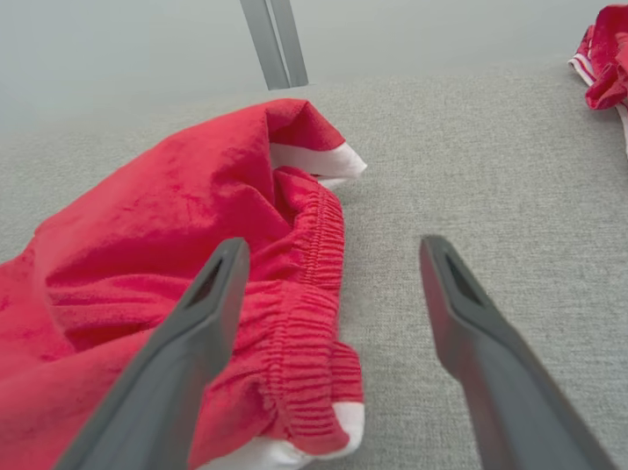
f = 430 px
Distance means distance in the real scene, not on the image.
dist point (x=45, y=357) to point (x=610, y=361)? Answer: about 24.4 cm
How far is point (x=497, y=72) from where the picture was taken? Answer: about 36.2 cm
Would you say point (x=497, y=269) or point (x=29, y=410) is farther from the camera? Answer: point (x=497, y=269)
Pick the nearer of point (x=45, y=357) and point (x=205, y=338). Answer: point (x=205, y=338)
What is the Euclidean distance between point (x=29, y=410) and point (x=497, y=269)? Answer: about 19.6 cm
